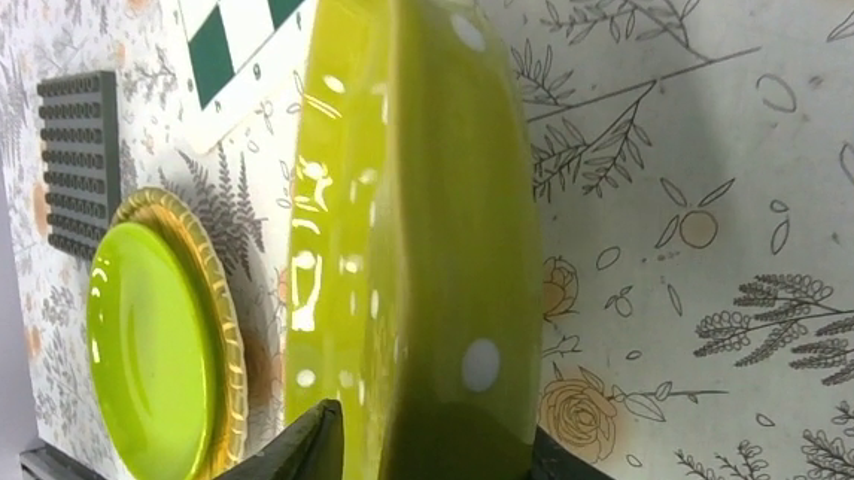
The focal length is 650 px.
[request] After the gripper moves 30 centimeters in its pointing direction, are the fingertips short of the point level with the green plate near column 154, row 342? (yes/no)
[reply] no
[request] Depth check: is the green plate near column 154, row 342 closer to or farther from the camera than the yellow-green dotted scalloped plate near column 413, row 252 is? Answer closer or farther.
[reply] farther
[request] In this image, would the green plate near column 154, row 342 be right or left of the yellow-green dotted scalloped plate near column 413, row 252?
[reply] left
